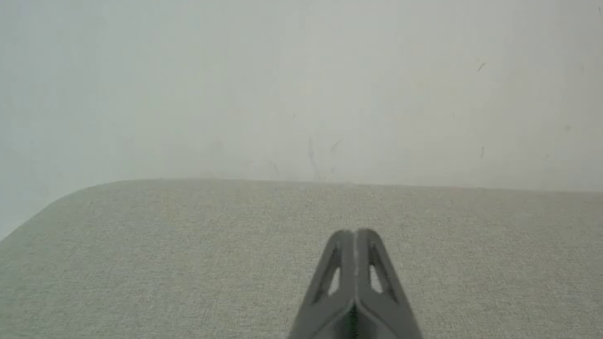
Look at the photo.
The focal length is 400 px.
Q: depth from camera for the spot at pixel column 157, row 56
(Unit: meters) No need to be exact.
A: 0.59 m
Q: How far is the spot at pixel column 157, row 56 to the spot at pixel column 275, row 199 (meters)? No need to be exact.
A: 0.29 m
Q: Need depth of the spot at pixel column 27, row 192 from the camera. (Unit: meters) No need to be exact.
A: 0.72 m
